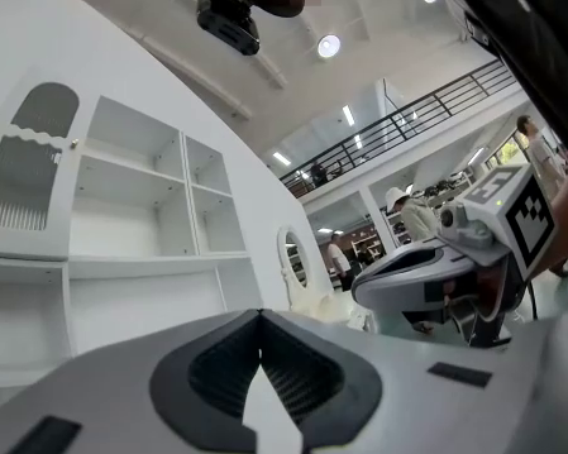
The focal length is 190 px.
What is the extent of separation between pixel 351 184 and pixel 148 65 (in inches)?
169.36

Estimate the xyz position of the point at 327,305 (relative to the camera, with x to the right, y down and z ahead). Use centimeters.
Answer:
(42.1, 74.6, 177.3)

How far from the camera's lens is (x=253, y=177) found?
1.940 meters

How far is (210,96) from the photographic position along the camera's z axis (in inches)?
164.95

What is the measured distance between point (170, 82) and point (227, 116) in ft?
13.654

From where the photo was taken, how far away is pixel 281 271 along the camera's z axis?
1.638 metres

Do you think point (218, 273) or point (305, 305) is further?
point (305, 305)

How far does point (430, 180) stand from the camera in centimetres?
439.6

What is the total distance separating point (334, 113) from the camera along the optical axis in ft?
16.575

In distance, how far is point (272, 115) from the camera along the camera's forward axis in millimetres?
5053

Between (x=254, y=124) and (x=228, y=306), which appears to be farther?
(x=254, y=124)

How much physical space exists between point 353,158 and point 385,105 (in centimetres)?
234.4

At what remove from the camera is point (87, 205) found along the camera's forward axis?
508mm

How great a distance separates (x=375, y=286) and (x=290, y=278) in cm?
152.5

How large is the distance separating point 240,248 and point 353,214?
17.323ft

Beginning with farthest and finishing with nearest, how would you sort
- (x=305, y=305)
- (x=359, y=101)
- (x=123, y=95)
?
(x=359, y=101) → (x=305, y=305) → (x=123, y=95)

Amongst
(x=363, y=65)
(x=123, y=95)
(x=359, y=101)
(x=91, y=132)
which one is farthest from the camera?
(x=359, y=101)

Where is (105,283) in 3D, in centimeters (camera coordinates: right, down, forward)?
(-63.5, 21.8, 50.4)

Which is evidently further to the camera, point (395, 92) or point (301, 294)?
point (395, 92)

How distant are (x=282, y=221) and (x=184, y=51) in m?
4.579

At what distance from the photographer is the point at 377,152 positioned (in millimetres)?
4487

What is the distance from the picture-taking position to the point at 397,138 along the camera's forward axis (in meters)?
4.142

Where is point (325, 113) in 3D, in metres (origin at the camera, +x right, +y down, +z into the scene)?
(1.203, -3.062, 4.734)
